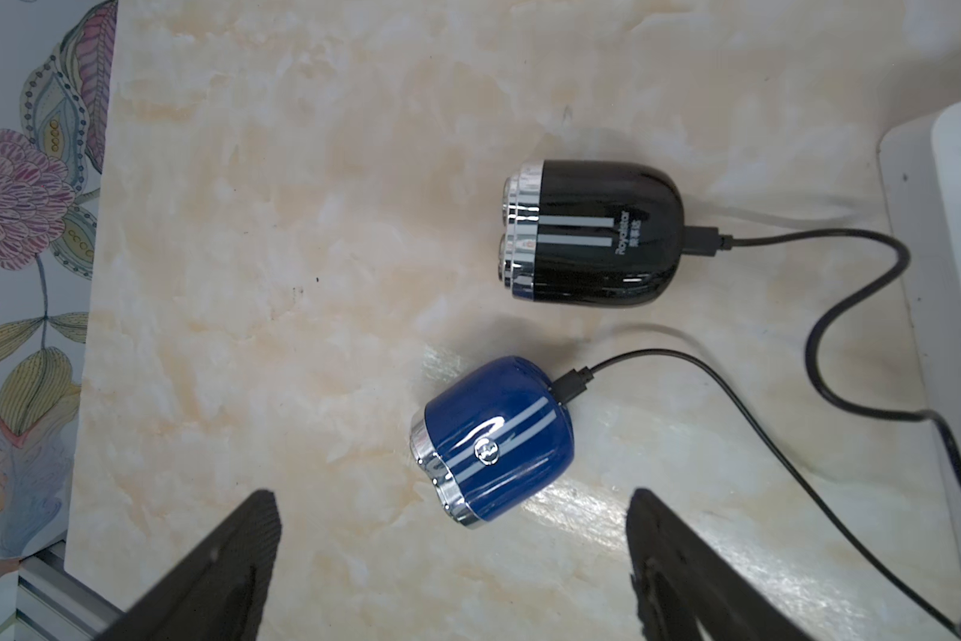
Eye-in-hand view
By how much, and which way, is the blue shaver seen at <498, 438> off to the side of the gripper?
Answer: right: 1.9 cm
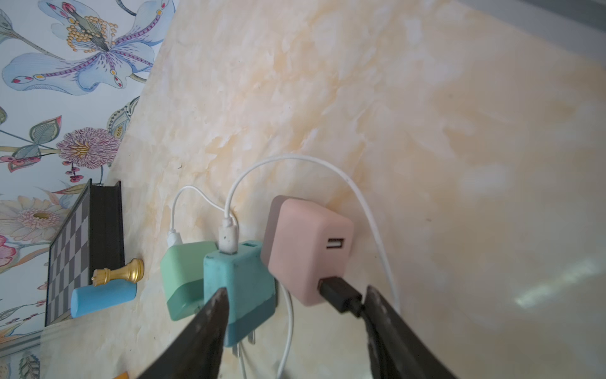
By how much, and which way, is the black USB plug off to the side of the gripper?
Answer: right: 1.8 cm
